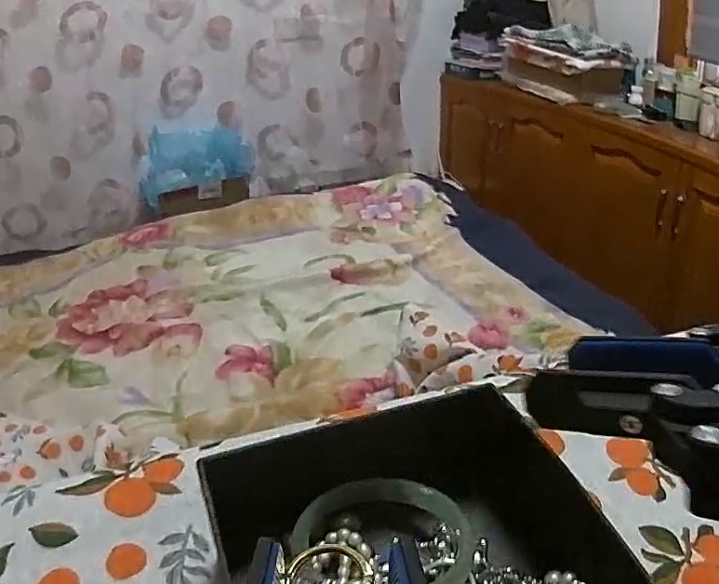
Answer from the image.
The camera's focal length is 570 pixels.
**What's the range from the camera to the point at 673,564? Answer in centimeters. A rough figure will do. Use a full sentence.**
The camera is separated from the point at 673,564 by 21 centimeters.

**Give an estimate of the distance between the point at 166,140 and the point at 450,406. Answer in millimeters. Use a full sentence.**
From the point at 166,140 to the point at 450,406 it is 1880 millimeters.

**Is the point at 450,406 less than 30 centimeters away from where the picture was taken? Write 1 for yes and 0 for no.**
1

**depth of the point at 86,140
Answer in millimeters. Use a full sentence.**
The range from the camera to the point at 86,140 is 1754 millimeters.

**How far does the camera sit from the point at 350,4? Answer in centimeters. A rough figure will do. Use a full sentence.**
The distance between the lens and the point at 350,4 is 189 centimeters.

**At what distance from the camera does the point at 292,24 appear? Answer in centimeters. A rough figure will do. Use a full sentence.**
In camera coordinates, the point at 292,24 has a depth of 187 centimeters.

